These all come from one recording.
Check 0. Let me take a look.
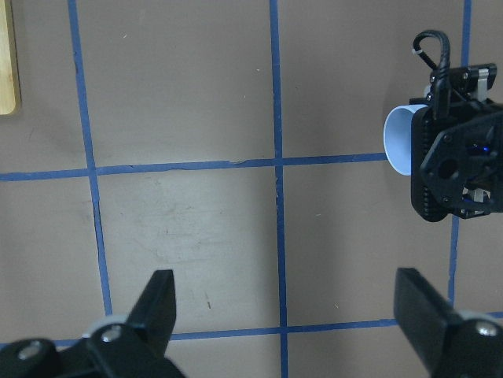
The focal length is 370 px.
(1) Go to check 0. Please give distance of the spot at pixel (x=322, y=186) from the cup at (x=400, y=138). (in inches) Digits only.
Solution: 4.4
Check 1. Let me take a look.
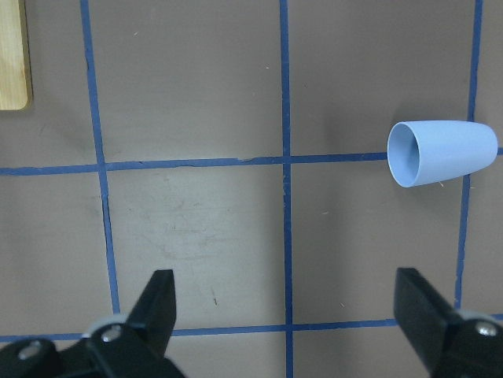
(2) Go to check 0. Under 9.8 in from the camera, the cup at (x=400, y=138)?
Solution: no
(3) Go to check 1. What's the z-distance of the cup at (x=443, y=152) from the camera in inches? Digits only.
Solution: 16.1
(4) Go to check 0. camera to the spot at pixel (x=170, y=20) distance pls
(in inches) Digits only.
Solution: 17.3
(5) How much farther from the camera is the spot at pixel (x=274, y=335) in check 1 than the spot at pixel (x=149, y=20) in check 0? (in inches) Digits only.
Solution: 3.2
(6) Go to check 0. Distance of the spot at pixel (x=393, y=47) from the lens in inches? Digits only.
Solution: 18.0
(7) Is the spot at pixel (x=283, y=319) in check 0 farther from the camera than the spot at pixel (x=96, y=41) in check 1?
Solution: yes
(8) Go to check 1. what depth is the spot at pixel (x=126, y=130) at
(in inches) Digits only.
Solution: 18.3
